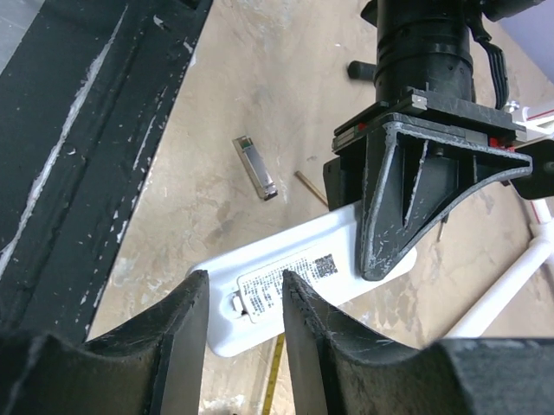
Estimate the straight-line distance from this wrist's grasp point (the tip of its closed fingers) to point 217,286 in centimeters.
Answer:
3.5

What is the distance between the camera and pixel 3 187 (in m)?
0.219

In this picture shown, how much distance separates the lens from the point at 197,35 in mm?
322

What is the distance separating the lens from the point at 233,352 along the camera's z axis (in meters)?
0.179

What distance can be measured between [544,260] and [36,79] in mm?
648

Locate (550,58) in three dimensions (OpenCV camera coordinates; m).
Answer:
(0.523, -0.286, 0.755)

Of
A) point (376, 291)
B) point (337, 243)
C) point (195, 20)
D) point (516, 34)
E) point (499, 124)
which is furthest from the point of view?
point (516, 34)

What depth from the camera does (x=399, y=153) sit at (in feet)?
0.685

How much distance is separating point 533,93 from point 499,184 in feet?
0.837

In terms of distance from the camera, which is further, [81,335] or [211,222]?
[211,222]

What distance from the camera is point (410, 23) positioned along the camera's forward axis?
0.237m

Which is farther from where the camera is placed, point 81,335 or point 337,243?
point 81,335

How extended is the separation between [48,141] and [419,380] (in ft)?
0.881

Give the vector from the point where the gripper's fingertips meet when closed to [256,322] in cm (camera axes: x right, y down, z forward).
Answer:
(0.2, 2.7, 3.3)

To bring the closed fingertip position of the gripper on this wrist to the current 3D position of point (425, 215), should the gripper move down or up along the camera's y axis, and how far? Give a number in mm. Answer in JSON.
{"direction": "up", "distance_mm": 24}

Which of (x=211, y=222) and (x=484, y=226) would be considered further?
(x=484, y=226)

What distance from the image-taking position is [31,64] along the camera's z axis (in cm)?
24.0

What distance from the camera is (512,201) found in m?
0.587

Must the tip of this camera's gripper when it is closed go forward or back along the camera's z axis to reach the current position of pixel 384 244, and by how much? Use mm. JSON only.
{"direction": "forward", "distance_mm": 54}

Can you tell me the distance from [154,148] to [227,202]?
7.2 cm

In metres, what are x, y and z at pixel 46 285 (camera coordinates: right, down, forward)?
(-0.145, 0.049, 0.224)

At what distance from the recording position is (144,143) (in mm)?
278

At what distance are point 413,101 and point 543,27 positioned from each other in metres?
0.699

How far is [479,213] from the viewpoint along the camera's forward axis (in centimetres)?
52.8

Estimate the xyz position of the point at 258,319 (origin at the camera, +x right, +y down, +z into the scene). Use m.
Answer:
(-0.009, 0.054, 0.180)

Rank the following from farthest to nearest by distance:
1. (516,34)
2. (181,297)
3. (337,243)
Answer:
(516,34)
(337,243)
(181,297)

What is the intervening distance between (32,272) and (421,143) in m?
0.240
